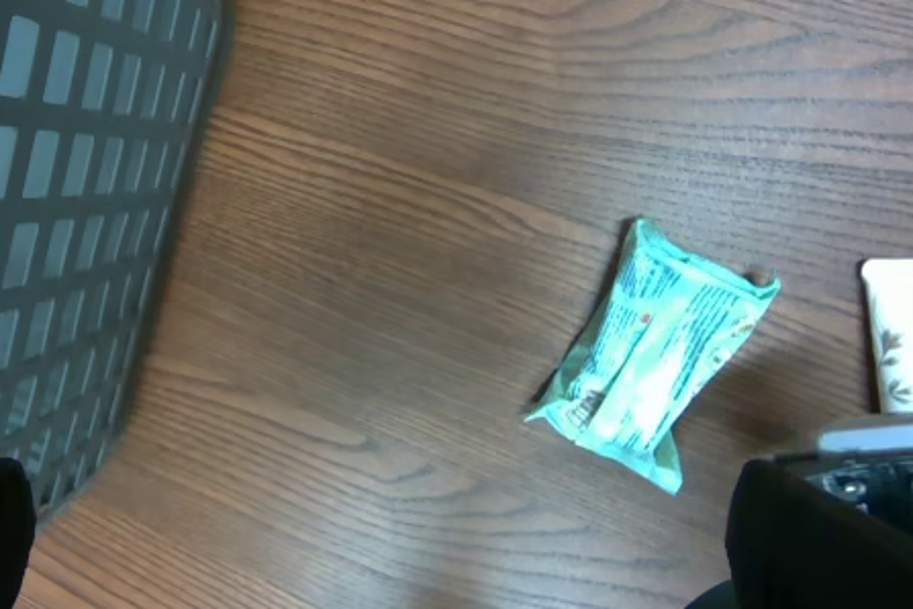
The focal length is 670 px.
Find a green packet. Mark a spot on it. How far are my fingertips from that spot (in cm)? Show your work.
Where the fingertips would meet: pixel (362, 499), depth ≈ 9.5 cm
Green packet: pixel (681, 311), depth ≈ 33.9 cm
Ahead = object depth - fingertip depth = 33.9 - 9.5 = 24.4 cm
Right of the fingertips ≈ 16.1 cm
Down from the fingertips ≈ -0.9 cm
Total distance = √(ahead² + right² + down²) = √(24.4² + 16.1² + (-0.9)²) = 29.2 cm
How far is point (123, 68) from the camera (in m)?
0.288
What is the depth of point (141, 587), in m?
0.456
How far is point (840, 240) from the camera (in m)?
0.331
